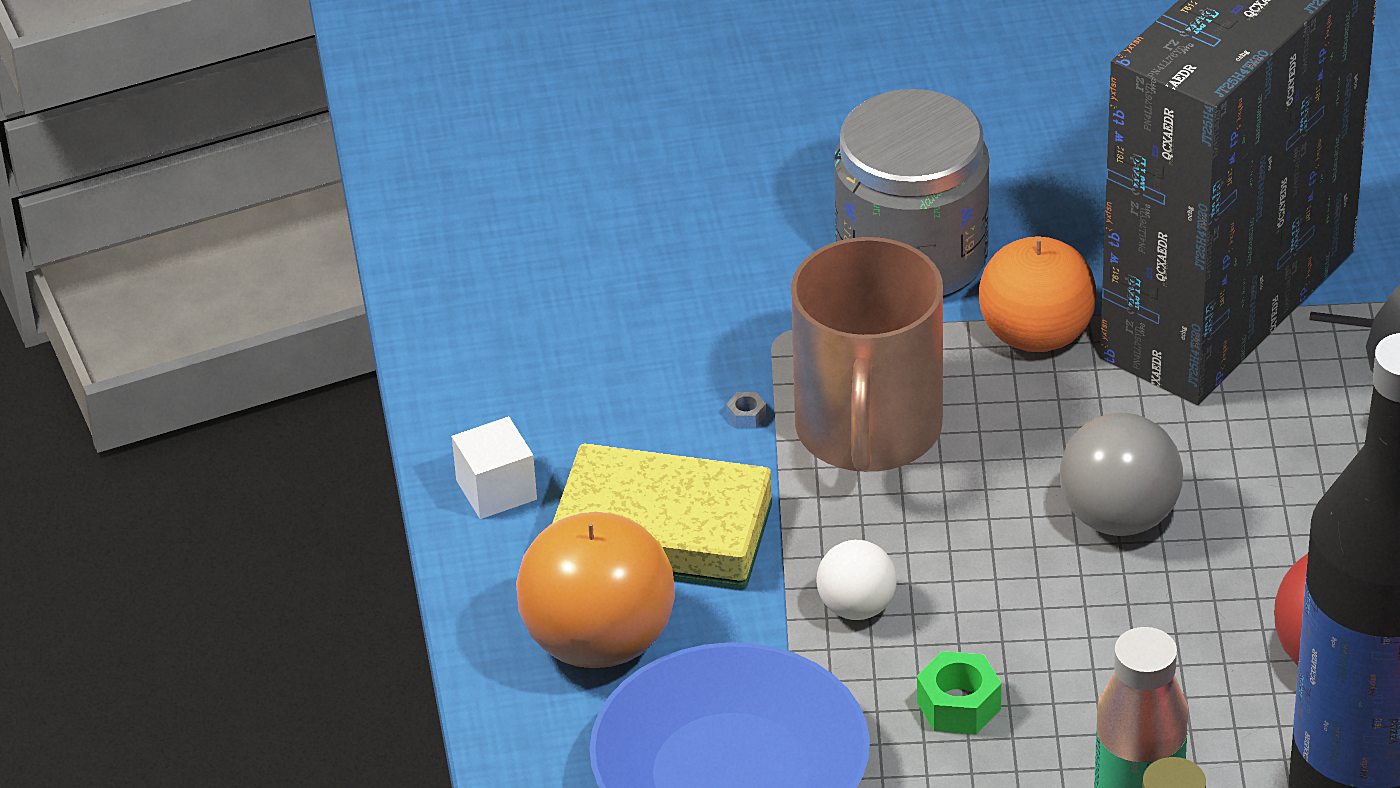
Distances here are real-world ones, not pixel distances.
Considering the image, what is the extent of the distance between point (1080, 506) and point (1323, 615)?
24.9 cm

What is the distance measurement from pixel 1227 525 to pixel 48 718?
1.373m

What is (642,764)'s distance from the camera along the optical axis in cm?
222.9

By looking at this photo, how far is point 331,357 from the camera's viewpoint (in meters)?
3.679

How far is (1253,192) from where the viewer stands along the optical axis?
2.357m

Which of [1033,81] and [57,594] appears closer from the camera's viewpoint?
[1033,81]

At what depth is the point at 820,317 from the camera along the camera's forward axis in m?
2.407

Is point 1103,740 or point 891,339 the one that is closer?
point 1103,740

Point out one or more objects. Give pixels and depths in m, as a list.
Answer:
- jar (916, 179): 2.430 m
- bottle (1139, 710): 2.098 m

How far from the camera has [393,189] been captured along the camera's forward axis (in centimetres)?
258.5

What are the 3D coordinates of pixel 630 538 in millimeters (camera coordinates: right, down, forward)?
(-36, 76, 2259)

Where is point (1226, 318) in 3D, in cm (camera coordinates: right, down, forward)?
(29.4, -4.2, 240.0)

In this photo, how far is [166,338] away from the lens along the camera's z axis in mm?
3747

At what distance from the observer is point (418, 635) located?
11.470ft

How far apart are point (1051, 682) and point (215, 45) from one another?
1.407 metres

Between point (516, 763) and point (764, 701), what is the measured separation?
13.4cm

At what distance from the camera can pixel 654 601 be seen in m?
2.254

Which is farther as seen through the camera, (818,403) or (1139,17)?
(1139,17)
